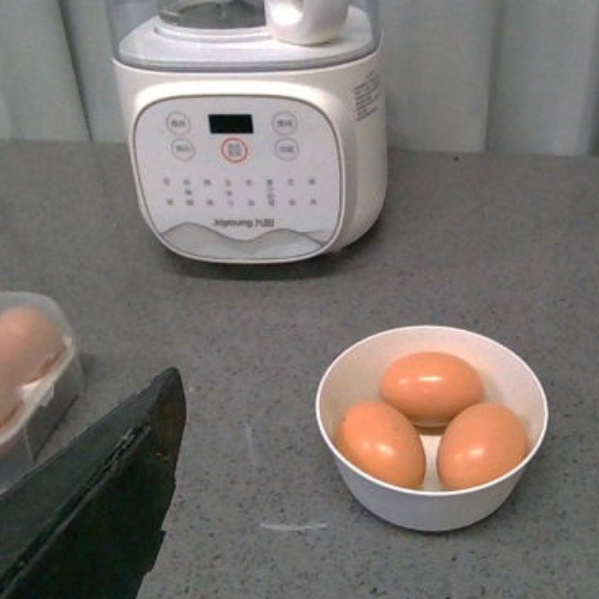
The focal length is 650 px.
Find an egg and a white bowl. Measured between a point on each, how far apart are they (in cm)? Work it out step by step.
Egg: at (376, 436), depth ≈ 32.0 cm
White bowl: at (430, 508), depth ≈ 30.0 cm
Gap in the image plane ≈ 3.7 cm
Depth gap = 32.0 - 30.0 = 2.0 cm
Total distance = sqrt(gap in the image plane^2 + depth gap^2) = sqrt(3.7^2 + 2.0^2) = 4.2 cm
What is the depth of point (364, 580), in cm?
30.0
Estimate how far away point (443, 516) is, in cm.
30.5
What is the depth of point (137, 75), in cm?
43.8
